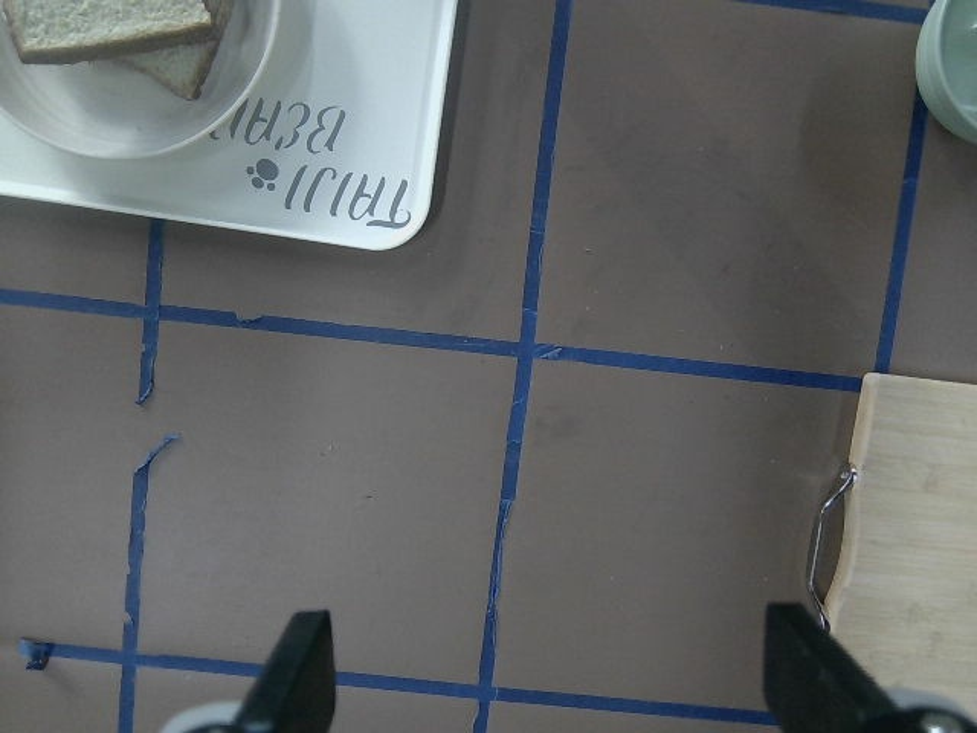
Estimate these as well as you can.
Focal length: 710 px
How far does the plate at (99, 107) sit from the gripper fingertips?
44.6 cm
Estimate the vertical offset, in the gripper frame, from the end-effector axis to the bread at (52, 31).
21.7 cm up
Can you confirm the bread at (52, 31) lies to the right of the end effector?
no
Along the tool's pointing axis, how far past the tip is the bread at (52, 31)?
25.5 cm
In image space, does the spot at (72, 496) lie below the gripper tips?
no
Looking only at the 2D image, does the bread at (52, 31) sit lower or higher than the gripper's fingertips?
higher
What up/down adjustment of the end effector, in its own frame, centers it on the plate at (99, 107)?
18.9 cm up
